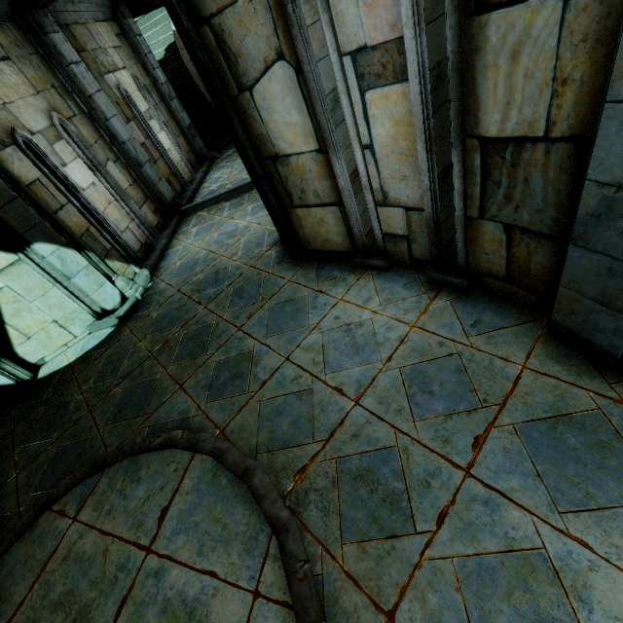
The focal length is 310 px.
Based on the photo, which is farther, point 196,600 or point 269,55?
point 269,55

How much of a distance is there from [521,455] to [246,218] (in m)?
5.66

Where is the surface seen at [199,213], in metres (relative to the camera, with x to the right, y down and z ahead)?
(-2.66, -2.31, 7.36)

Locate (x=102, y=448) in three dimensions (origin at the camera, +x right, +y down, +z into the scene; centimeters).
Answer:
(-225, 147, 336)

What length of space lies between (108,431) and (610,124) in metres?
4.74

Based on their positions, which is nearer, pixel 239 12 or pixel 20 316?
pixel 239 12

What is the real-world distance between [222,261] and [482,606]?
5.01 metres

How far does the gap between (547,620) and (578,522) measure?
51 cm

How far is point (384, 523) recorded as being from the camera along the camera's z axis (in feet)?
6.67

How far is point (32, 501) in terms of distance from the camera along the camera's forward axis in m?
3.20

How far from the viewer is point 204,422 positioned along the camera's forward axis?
122 inches

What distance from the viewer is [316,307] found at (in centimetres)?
369

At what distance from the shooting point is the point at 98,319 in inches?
200

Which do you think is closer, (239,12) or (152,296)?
(239,12)

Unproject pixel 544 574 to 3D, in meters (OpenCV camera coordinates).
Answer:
(1.23, 1.39, 1.64)

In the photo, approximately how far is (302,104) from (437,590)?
12.0ft

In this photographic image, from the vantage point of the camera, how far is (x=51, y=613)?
2.38 metres

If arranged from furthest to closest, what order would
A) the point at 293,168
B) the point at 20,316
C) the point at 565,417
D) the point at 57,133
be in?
the point at 57,133, the point at 20,316, the point at 293,168, the point at 565,417

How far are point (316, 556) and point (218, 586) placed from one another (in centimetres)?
72

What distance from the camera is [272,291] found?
4.21 meters

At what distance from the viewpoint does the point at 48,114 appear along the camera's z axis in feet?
16.4

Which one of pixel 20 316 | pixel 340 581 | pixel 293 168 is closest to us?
pixel 340 581

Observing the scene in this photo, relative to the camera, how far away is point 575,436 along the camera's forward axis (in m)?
1.99
